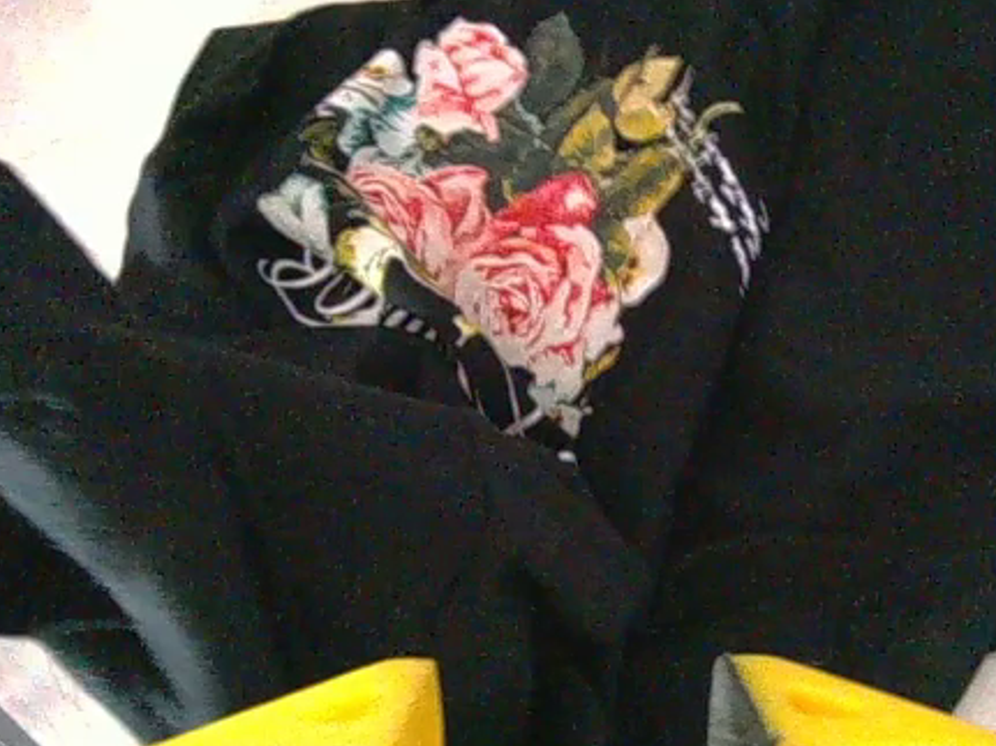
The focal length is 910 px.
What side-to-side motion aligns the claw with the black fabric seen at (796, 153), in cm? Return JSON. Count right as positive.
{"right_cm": 8.1}
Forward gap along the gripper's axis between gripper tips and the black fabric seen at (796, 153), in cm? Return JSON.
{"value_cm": 25.9}
